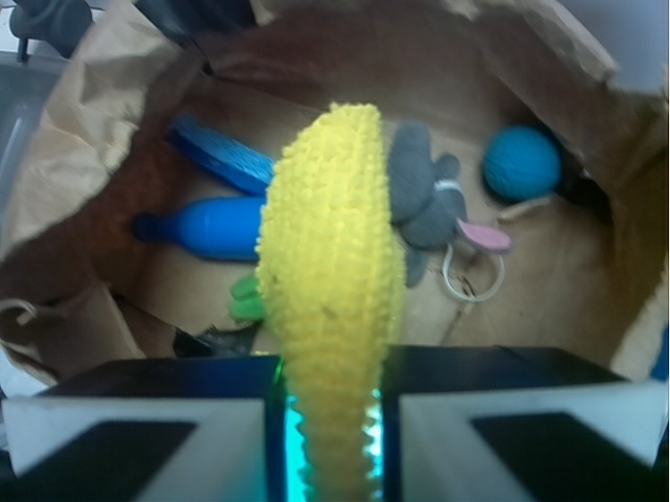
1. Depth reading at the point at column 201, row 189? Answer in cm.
20.2 cm
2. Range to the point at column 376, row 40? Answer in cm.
17.7 cm
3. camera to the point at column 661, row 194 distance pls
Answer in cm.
11.0 cm
